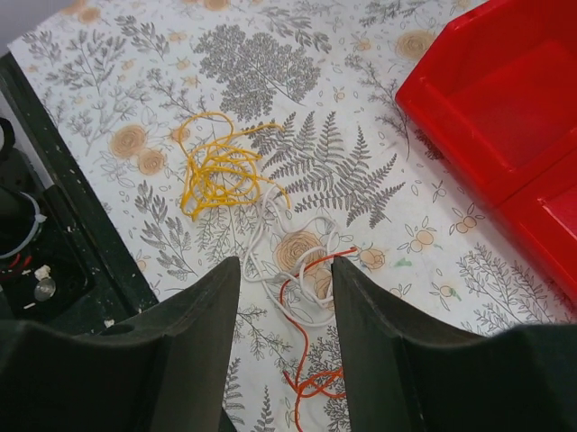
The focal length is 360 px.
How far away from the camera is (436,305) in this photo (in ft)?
0.836

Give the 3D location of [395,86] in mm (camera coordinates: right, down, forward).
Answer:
(100, -125, 330)

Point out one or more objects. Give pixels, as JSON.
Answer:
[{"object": "loose white cable", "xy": [271, 226]}, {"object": "red cable", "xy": [302, 363]}]

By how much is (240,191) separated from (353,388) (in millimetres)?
233

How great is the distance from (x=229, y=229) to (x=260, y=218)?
0.028m

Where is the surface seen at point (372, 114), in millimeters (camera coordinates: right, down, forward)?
(77, -96, 323)

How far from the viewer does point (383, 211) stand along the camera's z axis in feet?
0.943

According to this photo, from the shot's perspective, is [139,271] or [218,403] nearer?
[218,403]

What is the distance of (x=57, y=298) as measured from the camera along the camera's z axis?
0.304m

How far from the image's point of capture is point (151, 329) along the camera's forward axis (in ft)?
0.241

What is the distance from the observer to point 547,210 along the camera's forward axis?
0.221 metres

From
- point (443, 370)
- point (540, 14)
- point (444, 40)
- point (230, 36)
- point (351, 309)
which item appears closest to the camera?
point (443, 370)

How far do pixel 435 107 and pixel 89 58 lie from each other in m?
0.394

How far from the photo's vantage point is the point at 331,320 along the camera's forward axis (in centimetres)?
26.2

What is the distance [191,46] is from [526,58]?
336 mm

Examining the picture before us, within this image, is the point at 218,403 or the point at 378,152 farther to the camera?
the point at 378,152

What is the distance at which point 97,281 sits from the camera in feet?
1.021

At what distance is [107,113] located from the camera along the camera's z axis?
37.7 cm
